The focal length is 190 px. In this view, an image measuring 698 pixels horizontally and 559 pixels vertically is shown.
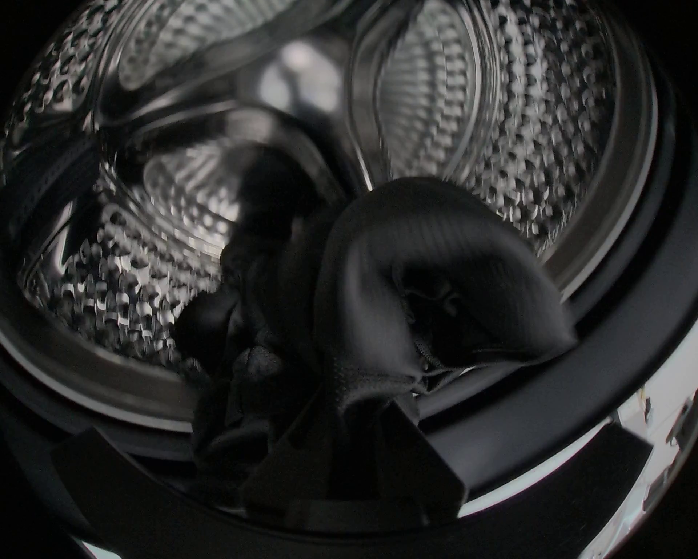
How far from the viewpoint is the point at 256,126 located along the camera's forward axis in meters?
0.137

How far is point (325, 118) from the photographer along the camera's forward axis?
0.145 m

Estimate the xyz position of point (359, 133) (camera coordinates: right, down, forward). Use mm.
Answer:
(12, -152, 167)

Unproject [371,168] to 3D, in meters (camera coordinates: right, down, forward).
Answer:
(0.027, -0.131, 0.204)

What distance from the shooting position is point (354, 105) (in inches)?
5.59

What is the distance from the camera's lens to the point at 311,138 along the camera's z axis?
0.523ft

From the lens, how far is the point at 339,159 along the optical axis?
0.180 m

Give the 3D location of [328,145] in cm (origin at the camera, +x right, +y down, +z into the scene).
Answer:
(-2.1, -13.7, 16.8)

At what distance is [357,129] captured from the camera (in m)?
0.163

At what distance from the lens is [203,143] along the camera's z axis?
0.449ft

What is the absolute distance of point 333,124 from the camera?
0.497ft

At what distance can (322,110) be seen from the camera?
138mm
